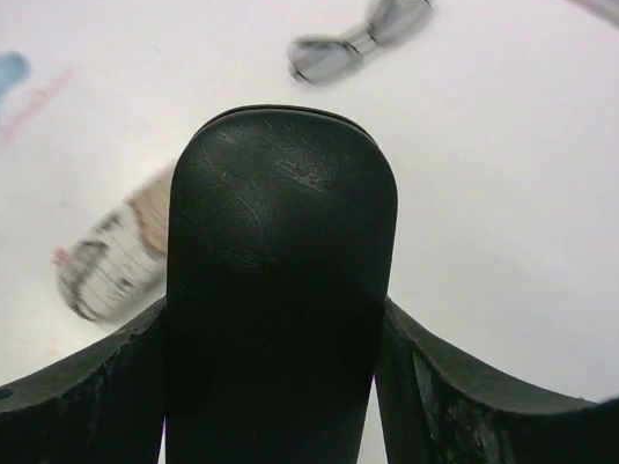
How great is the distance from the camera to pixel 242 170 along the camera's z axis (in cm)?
11.1

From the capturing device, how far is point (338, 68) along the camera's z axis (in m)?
0.41

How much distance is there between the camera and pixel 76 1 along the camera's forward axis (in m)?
0.47

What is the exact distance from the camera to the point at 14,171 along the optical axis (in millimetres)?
411

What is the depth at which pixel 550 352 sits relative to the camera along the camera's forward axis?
1.033 feet

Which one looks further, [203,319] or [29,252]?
[29,252]

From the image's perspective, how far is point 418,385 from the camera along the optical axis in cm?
9.1

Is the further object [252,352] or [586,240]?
[586,240]

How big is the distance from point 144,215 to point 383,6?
0.28 metres

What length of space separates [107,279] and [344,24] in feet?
1.00

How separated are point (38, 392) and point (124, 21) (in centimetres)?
47.2

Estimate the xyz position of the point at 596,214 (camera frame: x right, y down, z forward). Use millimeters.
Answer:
(213, -13, 343)

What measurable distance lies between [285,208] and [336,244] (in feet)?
0.05

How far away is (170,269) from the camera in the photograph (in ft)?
0.39

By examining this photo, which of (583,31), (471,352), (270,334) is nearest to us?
(270,334)

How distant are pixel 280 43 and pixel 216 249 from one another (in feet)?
1.18

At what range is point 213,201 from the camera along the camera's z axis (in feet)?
0.36

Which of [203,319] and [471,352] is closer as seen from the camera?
[203,319]

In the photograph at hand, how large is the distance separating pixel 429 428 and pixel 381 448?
0.819 feet

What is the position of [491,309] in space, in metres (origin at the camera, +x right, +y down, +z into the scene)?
(0.130, 0.056, 0.328)

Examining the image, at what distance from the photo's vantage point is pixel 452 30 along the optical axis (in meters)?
0.41

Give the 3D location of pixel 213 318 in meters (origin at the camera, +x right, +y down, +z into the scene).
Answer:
(-0.025, 0.022, 0.115)

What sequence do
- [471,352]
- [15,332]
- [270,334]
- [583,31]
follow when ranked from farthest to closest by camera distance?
[583,31], [15,332], [471,352], [270,334]
